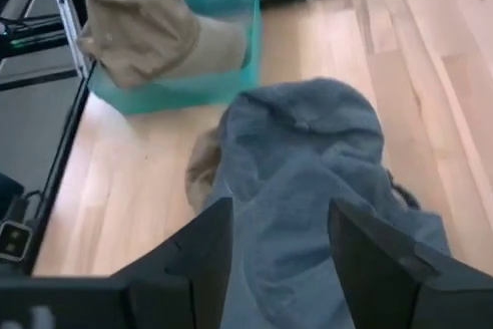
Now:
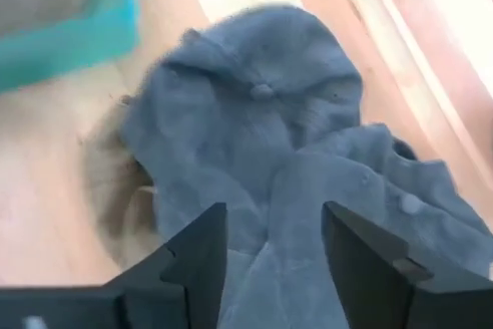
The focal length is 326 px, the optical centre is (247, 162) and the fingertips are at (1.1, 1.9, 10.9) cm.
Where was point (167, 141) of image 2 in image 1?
[230, 140]
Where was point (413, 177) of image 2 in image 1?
[410, 221]
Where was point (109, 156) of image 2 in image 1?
[209, 140]
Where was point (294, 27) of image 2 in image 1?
[330, 92]
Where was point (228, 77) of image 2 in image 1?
[280, 111]
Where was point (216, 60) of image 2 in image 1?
[272, 98]
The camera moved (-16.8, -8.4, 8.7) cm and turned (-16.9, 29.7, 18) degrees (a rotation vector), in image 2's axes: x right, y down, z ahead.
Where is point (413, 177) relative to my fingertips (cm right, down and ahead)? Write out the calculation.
In image 1: (410, 221)
Lens distortion: small
With the camera's turn undone = (410, 221) rotated by (16.9, -29.7, -18) degrees = (225, 100)
Parallax in x = 225 - 413 = -188 px
Pixels from centre = 225 - 247 = -22 px
Depth = (focal length * move right - pixels from centre * move ahead) / parallax = (326 * (-16.8) - (-22) * 8.7) / (-188) = (-5476.8 - (-191.4)) / (-188) = -5285.4 / (-188) = 28.1 cm
Right of the camera = (x - centre x) * depth / focal length = (413 - 247) * 28.1 / 326 = 14.3 cm
Down from the camera = (y - centre y) * depth / focal length = (177 - 162) * 28.1 / 326 = 1.3 cm
Offset = (right, down, depth) - fingertips = (14.3, 1.3, 28.1) - (1.1, 1.9, 10.9) = (13.2, -0.6, 17.2) cm
Between the fingers? no
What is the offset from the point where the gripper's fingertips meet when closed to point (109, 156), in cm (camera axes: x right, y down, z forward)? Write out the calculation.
In image 1: (209, 140)
Lens distortion: small
With the camera's turn undone = (209, 140) rotated by (16.9, -29.7, -18) degrees = (-28, 70)
Parallax in x = -28 - 109 = -137 px
Pixels from centre = -28 - 247 = -275 px
Depth = (focal length * move right - pixels from centre * move ahead) / parallax = (326 * (-16.8) - (-275) * 8.7) / (-137) = (-5476.8 - (-2392.5)) / (-137) = -3084.3 / (-137) = 22.5 cm
Right of the camera = (x - centre x) * depth / focal length = (109 - 247) * 22.5 / 326 = -9.5 cm
Down from the camera = (y - centre y) * depth / focal length = (156 - 162) * 22.5 / 326 = -0.4 cm
Offset = (right, down, depth) - fingertips = (-9.5, -0.4, 22.5) - (1.1, 1.9, 10.9) = (-10.6, -2.3, 11.6) cm
Between the fingers? no
